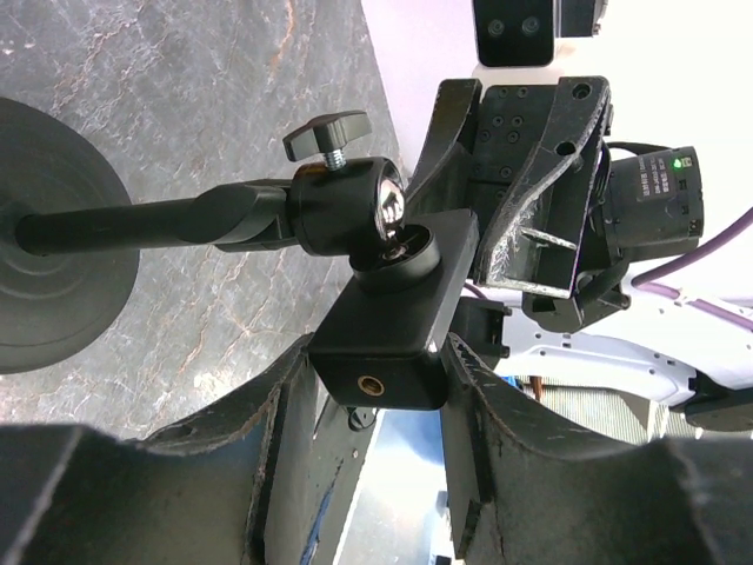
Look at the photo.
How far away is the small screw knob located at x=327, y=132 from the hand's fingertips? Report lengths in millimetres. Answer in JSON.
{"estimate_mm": 67}
